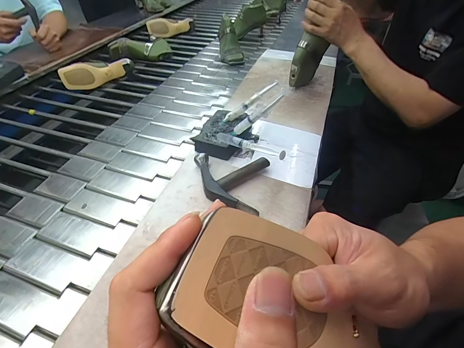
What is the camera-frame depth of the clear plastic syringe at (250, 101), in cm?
57.8
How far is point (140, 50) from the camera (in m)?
1.021
